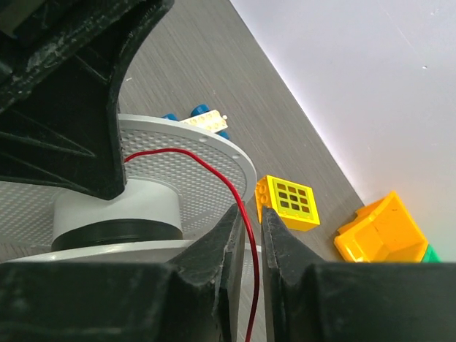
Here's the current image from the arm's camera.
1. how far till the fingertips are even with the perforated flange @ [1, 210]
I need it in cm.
1.9 cm forward.
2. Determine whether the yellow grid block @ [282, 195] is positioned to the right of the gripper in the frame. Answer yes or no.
yes
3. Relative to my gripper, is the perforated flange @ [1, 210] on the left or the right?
Left for the perforated flange @ [1, 210].
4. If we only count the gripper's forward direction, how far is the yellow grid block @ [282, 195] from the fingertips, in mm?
Still 186 mm.
